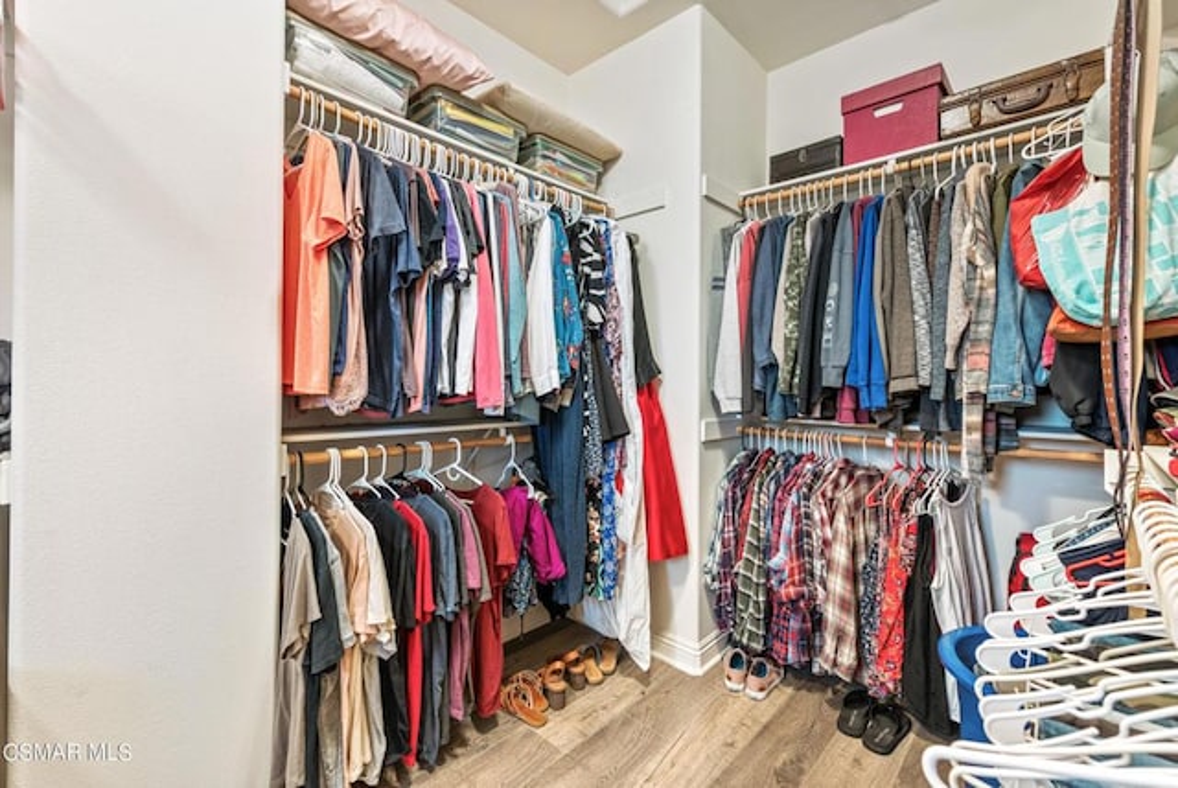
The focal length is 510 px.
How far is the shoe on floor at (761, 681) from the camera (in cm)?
189.9
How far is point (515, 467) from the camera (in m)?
1.871
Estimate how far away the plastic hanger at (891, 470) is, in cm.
184.2
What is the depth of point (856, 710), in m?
1.707
